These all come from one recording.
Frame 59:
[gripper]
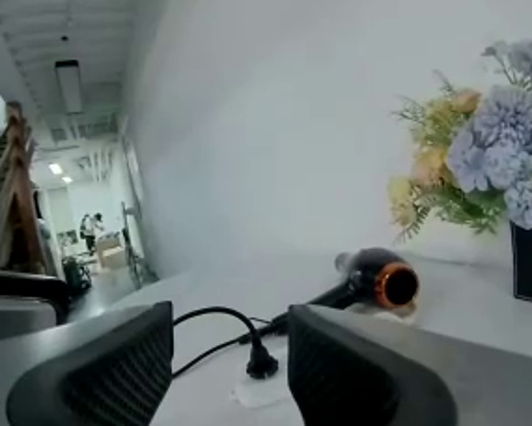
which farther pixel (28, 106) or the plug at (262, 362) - pixel (28, 106)
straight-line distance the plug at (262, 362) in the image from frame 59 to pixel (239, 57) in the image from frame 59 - 94.7 cm
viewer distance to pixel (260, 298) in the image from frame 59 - 61.9 cm
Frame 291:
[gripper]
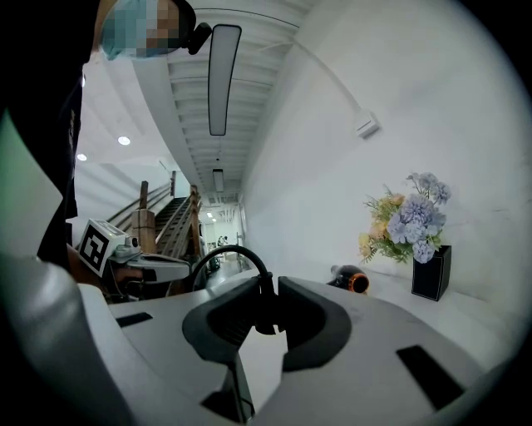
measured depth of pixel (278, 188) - 131.3 cm
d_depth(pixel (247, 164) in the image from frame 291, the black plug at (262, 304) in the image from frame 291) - 267.7 cm
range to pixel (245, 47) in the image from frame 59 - 86.6 cm
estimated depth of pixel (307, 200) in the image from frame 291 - 84.7 cm
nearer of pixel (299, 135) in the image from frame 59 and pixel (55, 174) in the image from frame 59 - pixel (299, 135) in the image from frame 59
